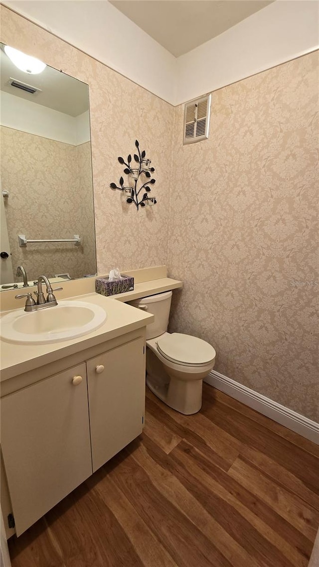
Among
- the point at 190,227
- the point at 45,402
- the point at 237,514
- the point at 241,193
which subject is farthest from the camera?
the point at 190,227

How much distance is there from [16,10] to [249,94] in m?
1.21

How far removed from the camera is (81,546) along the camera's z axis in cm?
92

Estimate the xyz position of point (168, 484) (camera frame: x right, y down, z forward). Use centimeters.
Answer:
(4, 100, 114)

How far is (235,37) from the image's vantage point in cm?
138

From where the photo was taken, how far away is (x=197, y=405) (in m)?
1.57

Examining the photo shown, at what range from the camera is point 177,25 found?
1409 mm

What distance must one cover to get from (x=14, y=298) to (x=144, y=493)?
3.73 ft

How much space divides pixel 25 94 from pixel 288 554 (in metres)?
2.32

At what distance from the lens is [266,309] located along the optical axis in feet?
4.83

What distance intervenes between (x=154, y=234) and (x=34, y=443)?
1474mm

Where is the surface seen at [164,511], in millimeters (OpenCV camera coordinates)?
(21, 1022, 1032)

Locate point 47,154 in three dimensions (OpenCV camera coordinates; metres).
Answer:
(-0.60, -0.69, 1.23)

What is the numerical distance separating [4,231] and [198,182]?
1280 millimetres

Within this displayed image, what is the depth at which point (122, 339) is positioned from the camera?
3.45 feet

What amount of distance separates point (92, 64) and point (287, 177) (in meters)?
1.25

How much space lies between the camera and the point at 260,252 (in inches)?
57.1

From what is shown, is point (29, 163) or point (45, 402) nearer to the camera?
point (45, 402)

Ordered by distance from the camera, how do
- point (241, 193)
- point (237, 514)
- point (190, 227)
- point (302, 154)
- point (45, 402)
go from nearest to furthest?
point (45, 402) → point (237, 514) → point (302, 154) → point (241, 193) → point (190, 227)

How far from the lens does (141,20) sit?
138cm

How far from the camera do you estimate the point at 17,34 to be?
1029 mm

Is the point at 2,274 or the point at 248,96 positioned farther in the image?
the point at 248,96

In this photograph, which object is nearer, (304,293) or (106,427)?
(106,427)
